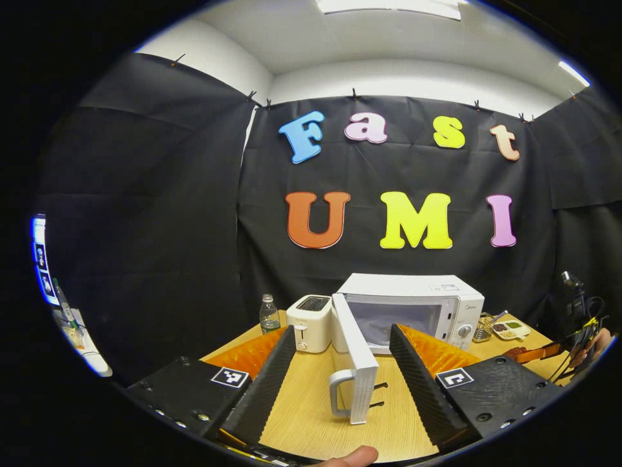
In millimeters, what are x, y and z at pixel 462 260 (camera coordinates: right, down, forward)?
(669, 139, 734)

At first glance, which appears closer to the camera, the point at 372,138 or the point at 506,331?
the point at 506,331

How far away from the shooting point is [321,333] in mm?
524

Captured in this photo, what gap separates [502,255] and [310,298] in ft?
2.96

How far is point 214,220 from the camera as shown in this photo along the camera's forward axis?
0.89 metres

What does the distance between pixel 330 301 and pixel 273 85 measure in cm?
168.3

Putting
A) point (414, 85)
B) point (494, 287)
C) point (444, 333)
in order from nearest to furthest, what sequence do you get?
point (444, 333) < point (494, 287) < point (414, 85)

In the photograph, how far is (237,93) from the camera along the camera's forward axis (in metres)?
0.92

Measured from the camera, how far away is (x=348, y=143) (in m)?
0.94

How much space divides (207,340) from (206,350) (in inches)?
2.49

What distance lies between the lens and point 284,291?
962 mm

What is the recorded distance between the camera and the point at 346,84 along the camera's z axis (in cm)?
103.4

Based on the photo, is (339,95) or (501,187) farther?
(339,95)

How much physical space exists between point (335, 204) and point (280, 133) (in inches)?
22.99

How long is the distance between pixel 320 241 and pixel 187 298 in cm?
68.2

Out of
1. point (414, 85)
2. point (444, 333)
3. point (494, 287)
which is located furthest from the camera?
point (414, 85)

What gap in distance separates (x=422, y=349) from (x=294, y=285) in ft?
2.93

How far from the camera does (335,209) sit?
93.1 centimetres

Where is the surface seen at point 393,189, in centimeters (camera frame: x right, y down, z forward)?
(37.3, -23.5, 87.6)

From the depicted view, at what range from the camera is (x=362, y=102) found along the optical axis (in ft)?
3.12

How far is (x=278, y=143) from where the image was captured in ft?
3.43

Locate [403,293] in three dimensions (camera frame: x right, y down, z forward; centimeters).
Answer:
(22.5, 17.1, 45.4)

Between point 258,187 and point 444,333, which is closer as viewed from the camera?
point 444,333
